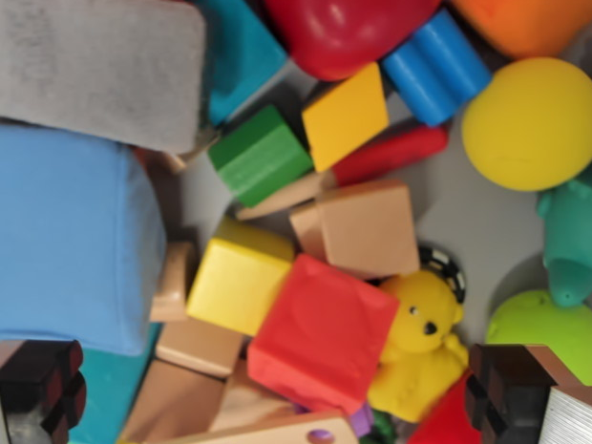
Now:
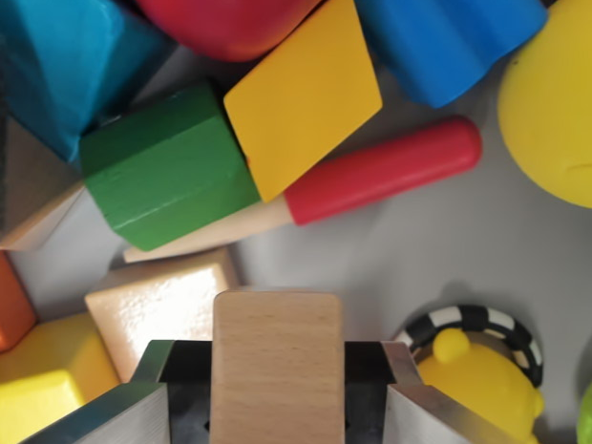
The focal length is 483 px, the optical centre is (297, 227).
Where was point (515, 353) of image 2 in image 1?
[448, 279]
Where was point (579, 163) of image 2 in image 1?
[491, 158]
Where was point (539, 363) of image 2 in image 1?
[462, 288]
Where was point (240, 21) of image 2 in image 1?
[333, 60]
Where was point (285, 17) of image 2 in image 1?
[354, 61]
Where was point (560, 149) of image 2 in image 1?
[483, 150]
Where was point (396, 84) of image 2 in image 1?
[400, 100]
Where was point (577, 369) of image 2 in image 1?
[486, 298]
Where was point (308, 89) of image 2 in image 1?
[355, 96]
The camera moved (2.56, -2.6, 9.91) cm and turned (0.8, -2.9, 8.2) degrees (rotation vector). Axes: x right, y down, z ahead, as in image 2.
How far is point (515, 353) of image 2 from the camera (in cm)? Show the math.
In image 1: (448, 279)
Lens distortion: small
With the camera's turn undone = (448, 279) rotated by (-0.8, 2.9, -8.2) degrees = (482, 263)
Shift in y = 263 - 353 = -90 px
Pixels from centre = 263 - 227 = 36 px
Depth = (focal length × move down - pixels from centre × move ahead) / shift = (483 × (-2.6) - 36 × 9.91) / (-90) = (-1255.8 - 356.76) / (-90) = -1612.56 / (-90) = 17.9 cm
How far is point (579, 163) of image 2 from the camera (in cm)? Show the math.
In image 1: (491, 158)
Lens distortion: small
With the camera's turn undone = (491, 158) rotated by (-0.8, 2.9, -8.2) degrees = (508, 134)
Shift in x = 508 - 579 = -71 px
Pixels from centre = 508 - 297 = 211 px
Depth = (focal length × move right - pixels from centre × move ahead) / shift = (483 × 2.56 - 211 × 9.91) / (-71) = (1236.48 - 2091.01) / (-71) = -854.53 / (-71) = 12.0 cm
